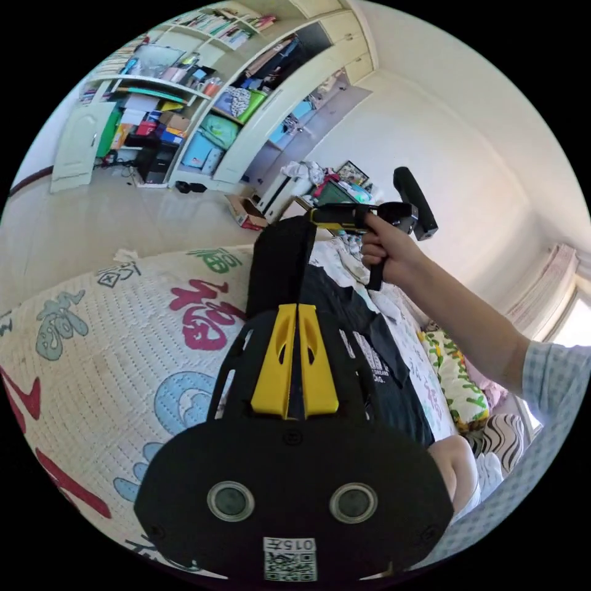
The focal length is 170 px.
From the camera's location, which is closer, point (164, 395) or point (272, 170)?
point (164, 395)

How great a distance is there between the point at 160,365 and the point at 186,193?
6.551 ft

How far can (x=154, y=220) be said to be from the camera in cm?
92.8

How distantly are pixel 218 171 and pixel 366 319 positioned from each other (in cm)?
219.6

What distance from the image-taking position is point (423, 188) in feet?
5.133

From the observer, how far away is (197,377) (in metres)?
0.178

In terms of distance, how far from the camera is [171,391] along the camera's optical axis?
0.476 feet

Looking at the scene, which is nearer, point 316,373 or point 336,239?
point 316,373

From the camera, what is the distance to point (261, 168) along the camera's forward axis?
2.154 m

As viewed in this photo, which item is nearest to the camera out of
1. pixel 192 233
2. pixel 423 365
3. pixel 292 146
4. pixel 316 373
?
pixel 316 373

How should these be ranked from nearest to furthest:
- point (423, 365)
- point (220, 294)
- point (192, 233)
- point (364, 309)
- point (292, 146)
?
point (220, 294) < point (364, 309) < point (423, 365) < point (192, 233) < point (292, 146)

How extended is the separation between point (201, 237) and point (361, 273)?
3.890 feet

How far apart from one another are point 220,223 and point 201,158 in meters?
0.946

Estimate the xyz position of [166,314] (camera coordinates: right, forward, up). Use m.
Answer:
(-0.178, 0.194, -0.018)

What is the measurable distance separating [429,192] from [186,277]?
2618 millimetres

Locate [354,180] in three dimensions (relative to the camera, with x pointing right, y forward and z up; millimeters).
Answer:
(714, 1813, 1518)

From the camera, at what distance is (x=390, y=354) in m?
0.571

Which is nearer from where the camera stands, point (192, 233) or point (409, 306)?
point (192, 233)

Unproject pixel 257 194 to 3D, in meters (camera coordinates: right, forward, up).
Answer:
(-0.614, 2.291, 1.600)

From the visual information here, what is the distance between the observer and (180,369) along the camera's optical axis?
0.168 m

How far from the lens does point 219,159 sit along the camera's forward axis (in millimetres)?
1486

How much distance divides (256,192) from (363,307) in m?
2.493

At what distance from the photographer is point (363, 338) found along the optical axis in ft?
1.669
